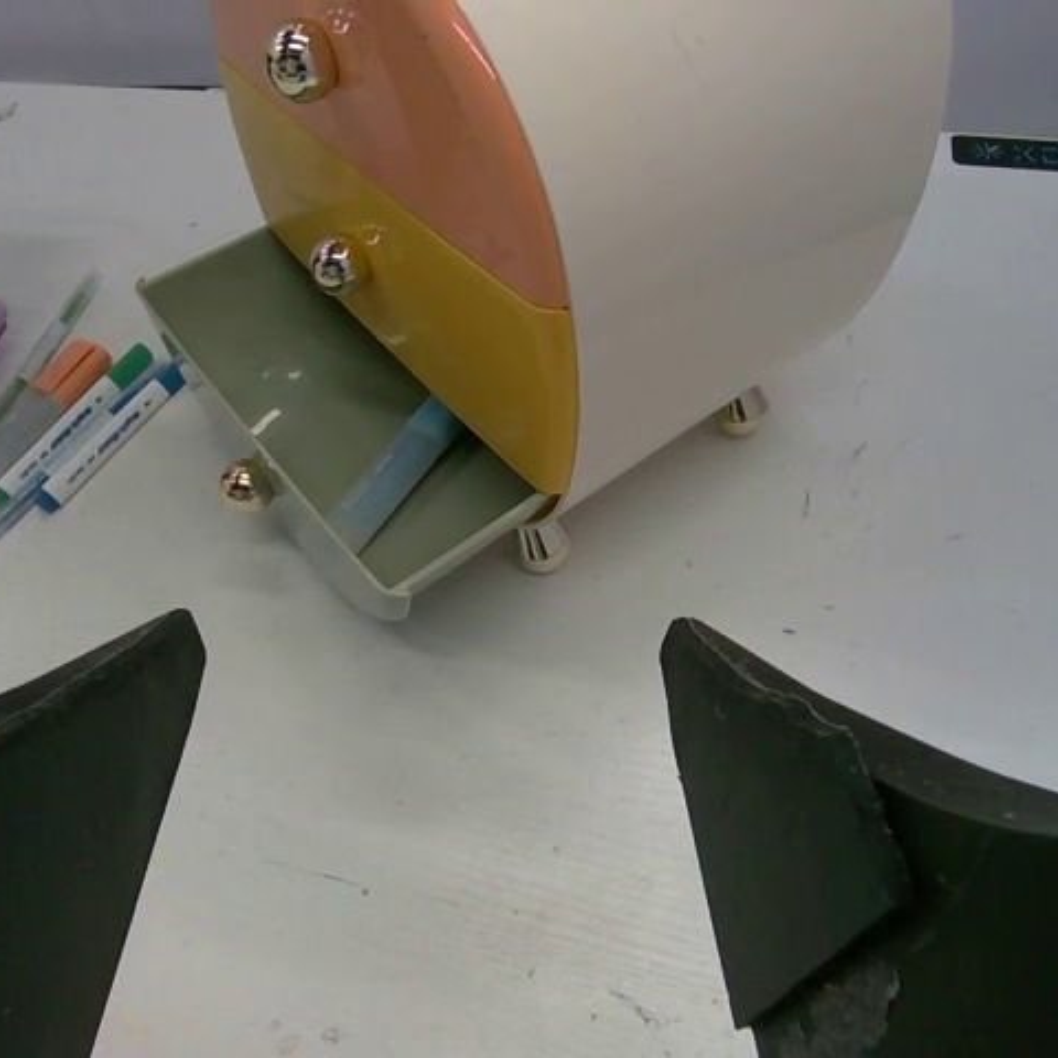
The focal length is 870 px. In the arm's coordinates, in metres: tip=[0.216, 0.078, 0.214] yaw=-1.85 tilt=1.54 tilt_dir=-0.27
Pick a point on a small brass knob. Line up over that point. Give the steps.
Small brass knob: pixel (300, 65)
Going straight down, the gripper lands at: (510, 924)
Error right in the image ≈ -0.043 m
Error up in the image ≈ 0.191 m
Image right, in the arm's axes = (cos(yaw), sin(yaw)) = (cos(-1.85), sin(-1.85)) = (-0.276, -0.961)
Image up, in the arm's axes = (-sin(yaw), cos(yaw)) = (0.961, -0.276)
Move = error right · image right + error up · image up = -0.043 · (-0.276, -0.961) + 0.191 · (0.961, -0.276) = (0.195, -0.011) m
Goal = tip + move = (0.216, 0.078) + (0.195, -0.011) = (0.411, 0.067) m
Distance to move = √(0.195² + (-0.011)²) = 0.195 m
Lined up to begin with (within 0.02 m)? 0.195 ≥ 0.02, so no
